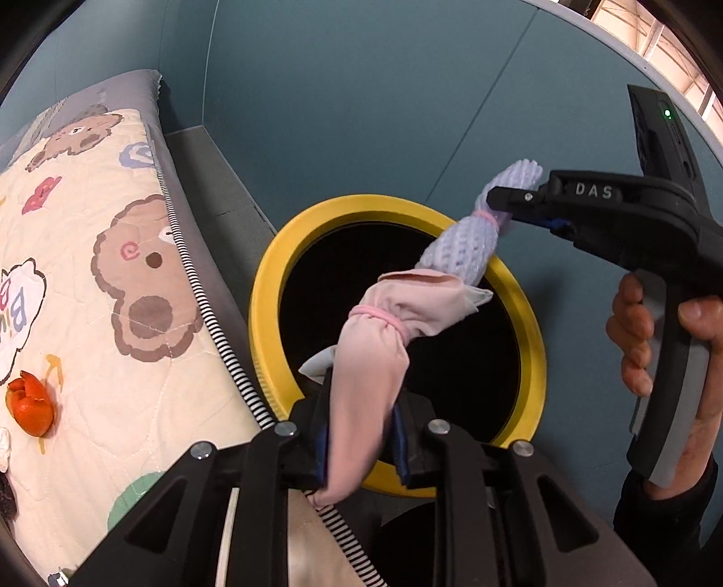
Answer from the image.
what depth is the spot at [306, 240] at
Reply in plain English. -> About 21.7 centimeters.
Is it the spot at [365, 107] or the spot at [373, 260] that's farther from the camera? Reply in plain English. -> The spot at [365, 107] sits farther back.
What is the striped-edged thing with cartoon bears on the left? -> It is a cream-coloured quilted bedcover or mat.
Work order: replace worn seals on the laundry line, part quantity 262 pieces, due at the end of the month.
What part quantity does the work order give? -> 262 pieces
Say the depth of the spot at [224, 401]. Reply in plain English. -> Estimated at 15.7 centimeters.
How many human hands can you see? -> You can see one human hand.
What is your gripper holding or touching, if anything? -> It is holding a pink piece of cloth.
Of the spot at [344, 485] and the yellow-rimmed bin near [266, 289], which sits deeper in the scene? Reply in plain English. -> The farther one is the yellow-rimmed bin near [266, 289].
